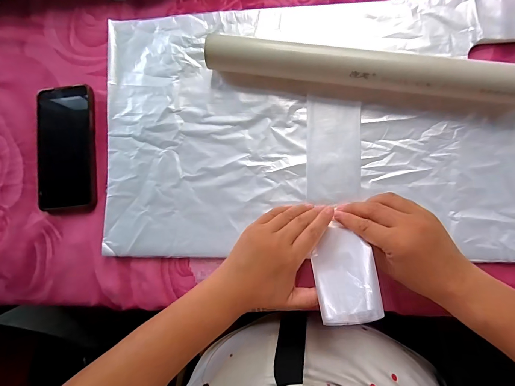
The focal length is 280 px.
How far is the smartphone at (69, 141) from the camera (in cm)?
37.0
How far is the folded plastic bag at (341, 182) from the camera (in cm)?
30.1
